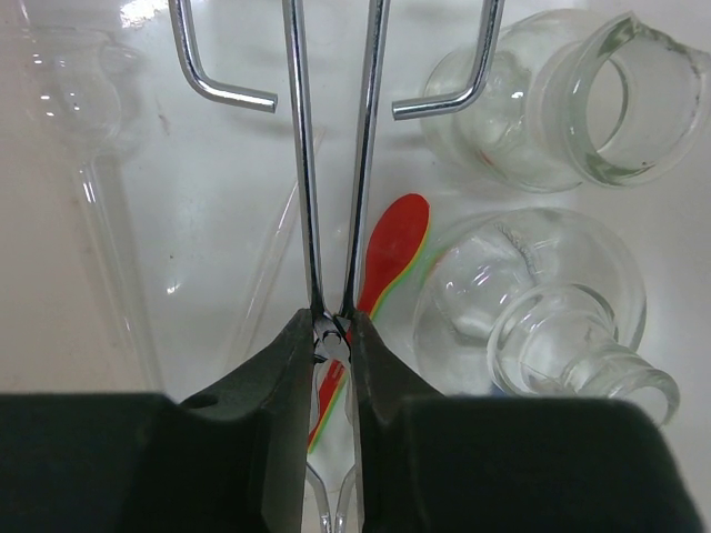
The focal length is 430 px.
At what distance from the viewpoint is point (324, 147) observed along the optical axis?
6.13 inches

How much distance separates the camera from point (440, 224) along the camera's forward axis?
0.554ft

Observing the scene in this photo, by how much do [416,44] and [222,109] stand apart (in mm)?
70

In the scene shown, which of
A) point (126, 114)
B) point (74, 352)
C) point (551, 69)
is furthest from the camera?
point (74, 352)

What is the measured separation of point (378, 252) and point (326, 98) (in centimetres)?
5.9

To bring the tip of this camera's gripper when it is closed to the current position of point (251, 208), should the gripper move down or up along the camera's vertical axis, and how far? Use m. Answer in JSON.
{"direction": "up", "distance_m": 0.040}

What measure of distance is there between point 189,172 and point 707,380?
27.0 cm

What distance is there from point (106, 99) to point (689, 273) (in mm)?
253

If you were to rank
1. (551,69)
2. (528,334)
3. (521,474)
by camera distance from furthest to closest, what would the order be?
(528,334), (551,69), (521,474)

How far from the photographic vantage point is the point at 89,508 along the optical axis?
1.11 inches

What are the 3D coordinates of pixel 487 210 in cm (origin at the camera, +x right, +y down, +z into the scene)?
(5.3, -2.1, 17.1)

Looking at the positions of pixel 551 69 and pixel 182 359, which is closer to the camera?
pixel 551 69

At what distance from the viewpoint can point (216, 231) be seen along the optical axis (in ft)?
0.524

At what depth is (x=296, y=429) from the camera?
0.290 ft

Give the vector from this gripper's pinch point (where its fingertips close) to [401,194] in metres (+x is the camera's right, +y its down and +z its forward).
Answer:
(0.025, -0.046, 0.015)

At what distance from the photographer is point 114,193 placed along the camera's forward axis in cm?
15.0

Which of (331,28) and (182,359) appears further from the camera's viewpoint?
(182,359)

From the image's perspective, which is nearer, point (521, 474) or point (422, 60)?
point (521, 474)

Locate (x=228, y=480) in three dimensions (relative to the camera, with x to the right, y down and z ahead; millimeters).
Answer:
(-15, 26, 52)

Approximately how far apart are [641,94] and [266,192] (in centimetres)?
11.6

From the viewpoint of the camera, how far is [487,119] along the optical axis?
0.391ft

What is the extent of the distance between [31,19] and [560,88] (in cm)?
15.2

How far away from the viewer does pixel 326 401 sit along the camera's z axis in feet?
0.613

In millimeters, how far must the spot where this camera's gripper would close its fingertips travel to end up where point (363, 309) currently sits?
26

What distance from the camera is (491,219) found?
165mm

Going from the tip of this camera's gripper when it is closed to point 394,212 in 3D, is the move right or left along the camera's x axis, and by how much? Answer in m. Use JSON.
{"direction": "right", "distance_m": 0.023}

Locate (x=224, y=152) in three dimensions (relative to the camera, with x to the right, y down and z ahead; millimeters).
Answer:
(-45, -39, 152)
